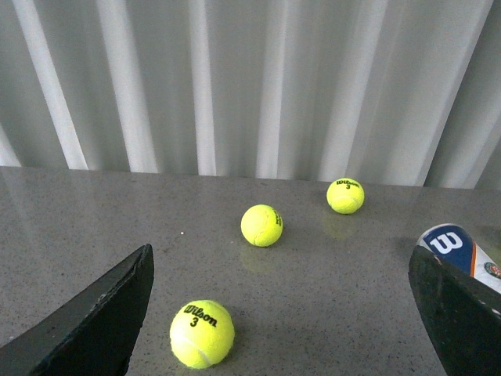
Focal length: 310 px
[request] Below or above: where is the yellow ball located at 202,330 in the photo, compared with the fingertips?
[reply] Below.
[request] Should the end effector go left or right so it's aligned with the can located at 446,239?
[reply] Right.
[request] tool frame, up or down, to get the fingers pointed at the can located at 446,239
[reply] Down.
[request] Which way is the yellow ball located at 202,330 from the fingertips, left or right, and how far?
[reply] Left by 6 centimetres.
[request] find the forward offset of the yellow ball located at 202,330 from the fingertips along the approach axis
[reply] 12 centimetres.
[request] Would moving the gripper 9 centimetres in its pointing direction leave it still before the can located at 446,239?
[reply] Yes.
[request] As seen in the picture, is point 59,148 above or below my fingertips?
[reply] Above.
